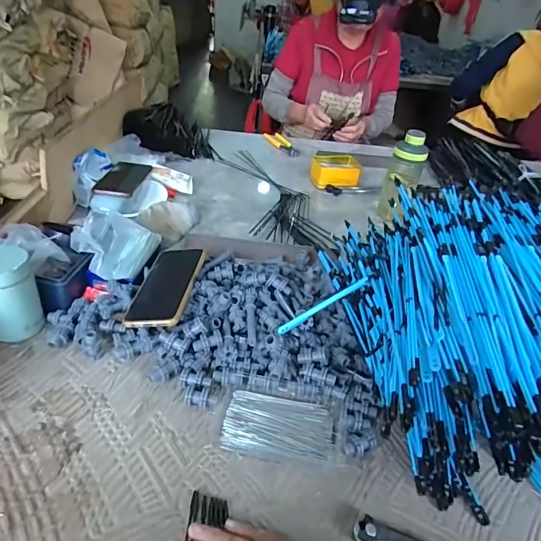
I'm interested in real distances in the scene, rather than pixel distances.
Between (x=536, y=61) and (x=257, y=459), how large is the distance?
6.597 feet

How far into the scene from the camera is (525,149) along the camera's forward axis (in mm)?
1604

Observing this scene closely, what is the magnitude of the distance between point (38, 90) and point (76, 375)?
2199 millimetres

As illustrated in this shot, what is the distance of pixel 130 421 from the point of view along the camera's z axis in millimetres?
481

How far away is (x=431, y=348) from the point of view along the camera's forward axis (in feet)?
1.46

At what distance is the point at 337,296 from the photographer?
1.870ft

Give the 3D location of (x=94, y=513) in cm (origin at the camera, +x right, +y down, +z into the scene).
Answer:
(-16.6, 22.9, 39.8)

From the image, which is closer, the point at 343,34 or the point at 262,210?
the point at 262,210

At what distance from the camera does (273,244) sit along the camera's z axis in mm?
773

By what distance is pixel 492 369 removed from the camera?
400 mm

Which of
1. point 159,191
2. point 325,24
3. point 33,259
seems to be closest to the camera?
point 33,259

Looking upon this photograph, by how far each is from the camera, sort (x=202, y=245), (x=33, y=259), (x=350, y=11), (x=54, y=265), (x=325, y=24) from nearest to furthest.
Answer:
1. (x=33, y=259)
2. (x=54, y=265)
3. (x=202, y=245)
4. (x=350, y=11)
5. (x=325, y=24)

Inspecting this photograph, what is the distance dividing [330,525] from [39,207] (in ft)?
1.98

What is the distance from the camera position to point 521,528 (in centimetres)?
43.1

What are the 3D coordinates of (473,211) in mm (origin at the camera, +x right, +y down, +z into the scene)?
(260, -76, 542)

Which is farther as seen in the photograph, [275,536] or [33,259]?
[33,259]

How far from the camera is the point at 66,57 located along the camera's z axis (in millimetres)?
2394

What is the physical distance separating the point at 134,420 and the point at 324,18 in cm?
130.0

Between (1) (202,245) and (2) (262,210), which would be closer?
(1) (202,245)

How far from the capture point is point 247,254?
763 mm

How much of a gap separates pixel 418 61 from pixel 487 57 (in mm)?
591

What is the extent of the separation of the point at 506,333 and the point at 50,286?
552 millimetres

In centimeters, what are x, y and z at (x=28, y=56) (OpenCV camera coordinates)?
(-119.0, -105.4, 208.1)
